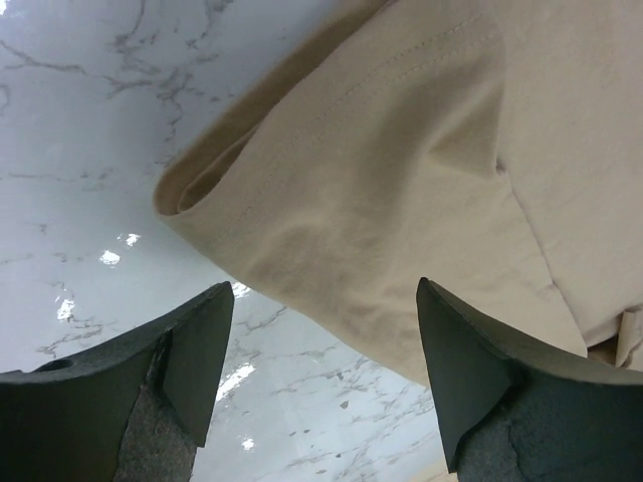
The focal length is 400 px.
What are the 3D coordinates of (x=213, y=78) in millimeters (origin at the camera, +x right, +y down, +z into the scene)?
(-34, -49, 117)

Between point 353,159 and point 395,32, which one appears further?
point 353,159

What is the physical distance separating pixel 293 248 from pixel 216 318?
4.5 centimetres

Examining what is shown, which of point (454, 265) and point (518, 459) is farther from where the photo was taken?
point (454, 265)

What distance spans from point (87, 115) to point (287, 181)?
0.062 m

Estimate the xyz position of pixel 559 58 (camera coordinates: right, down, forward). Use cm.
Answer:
(9.6, -7.6, 16.2)

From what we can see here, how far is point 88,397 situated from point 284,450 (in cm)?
25.9

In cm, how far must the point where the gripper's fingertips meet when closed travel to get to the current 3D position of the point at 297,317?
5.5

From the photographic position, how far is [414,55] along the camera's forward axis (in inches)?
5.18

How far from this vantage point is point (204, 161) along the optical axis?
0.127 m

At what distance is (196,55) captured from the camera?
0.365ft

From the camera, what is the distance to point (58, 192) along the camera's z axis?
11.9 centimetres

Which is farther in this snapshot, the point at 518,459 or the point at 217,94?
the point at 217,94

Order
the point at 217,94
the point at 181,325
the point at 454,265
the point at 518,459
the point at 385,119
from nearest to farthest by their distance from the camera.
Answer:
the point at 518,459
the point at 181,325
the point at 217,94
the point at 385,119
the point at 454,265

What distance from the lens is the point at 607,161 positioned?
219mm

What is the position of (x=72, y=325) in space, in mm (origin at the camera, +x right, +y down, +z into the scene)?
(-98, 32, 150)

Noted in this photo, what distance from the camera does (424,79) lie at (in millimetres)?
137

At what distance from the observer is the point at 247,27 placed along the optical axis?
11.2 centimetres

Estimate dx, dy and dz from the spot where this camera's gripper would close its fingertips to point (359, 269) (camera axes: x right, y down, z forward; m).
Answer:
(0.017, -0.005, 0.043)

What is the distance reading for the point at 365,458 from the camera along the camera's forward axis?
0.357m

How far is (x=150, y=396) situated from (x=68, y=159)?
0.077 metres

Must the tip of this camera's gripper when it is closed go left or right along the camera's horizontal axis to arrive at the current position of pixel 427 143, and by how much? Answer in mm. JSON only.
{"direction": "right", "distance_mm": 40}

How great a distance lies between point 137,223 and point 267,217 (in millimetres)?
45

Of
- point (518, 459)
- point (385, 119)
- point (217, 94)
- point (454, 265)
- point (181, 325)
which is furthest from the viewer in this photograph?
point (454, 265)

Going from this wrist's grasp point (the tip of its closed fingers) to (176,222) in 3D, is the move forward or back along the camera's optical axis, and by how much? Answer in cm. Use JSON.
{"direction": "back", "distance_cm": 3.6}

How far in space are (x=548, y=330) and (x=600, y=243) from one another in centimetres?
8.9

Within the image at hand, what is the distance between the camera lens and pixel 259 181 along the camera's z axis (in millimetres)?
128
